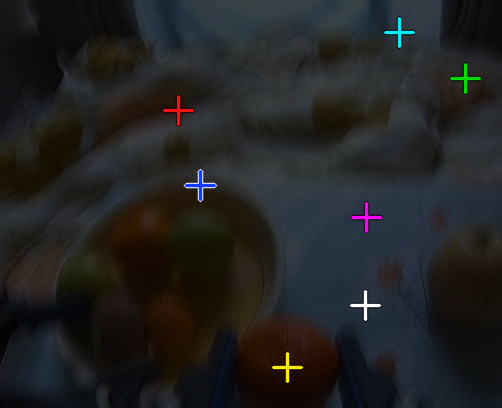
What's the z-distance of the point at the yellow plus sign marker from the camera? 9.0cm.
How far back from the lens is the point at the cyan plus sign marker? 122.6cm.
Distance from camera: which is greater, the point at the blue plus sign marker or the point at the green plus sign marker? The point at the green plus sign marker.
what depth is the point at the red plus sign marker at 84.3cm.
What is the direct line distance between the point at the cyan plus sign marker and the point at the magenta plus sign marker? 133.1cm.
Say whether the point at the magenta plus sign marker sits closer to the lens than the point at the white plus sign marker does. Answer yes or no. No.
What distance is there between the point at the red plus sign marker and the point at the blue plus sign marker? 60.5cm.
